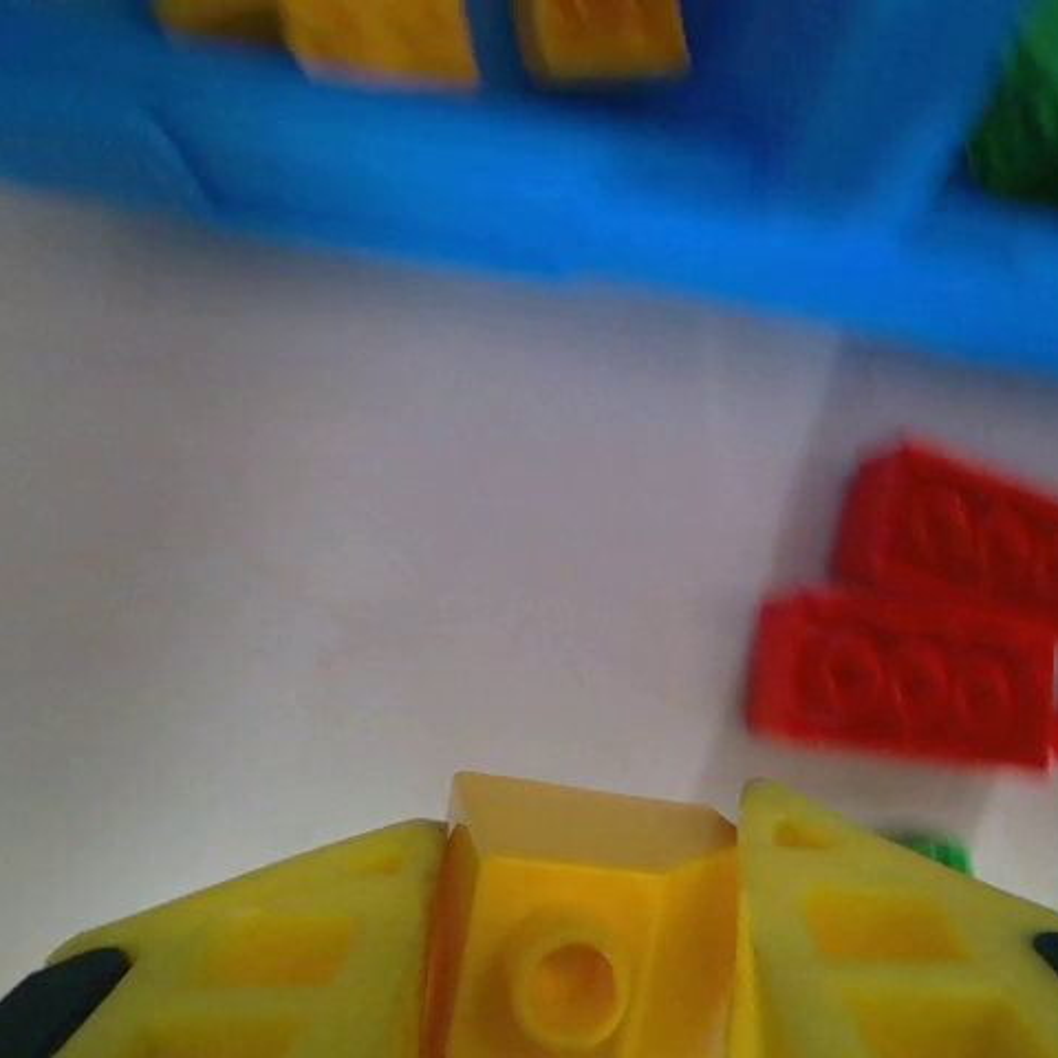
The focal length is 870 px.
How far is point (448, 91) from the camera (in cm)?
15.8
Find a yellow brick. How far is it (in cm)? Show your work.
Pixel: (571, 38)
Opposite edges: (521, 40), (684, 40)
Size in pixels = 684 - 521 = 163 px
Actual size ~ 3.5 cm
Depth = focal length * actual size / size in pixels = 870 * 3.5 / 163 = 18.7 cm
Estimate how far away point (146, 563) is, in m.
0.174
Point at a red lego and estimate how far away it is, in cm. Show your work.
Pixel: (904, 677)
Opposite edges: (755, 657), (1050, 697)
Size in pixels = sqrt((1050 - 755)**2 + (697 - 657)**2) = 298 px
Actual size ~ 6.7 cm
Depth = focal length * actual size / size in pixels = 870 * 6.7 / 298 = 19.6 cm
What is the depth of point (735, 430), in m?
0.206
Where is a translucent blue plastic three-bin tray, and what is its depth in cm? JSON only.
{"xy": [776, 181], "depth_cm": 14.5}
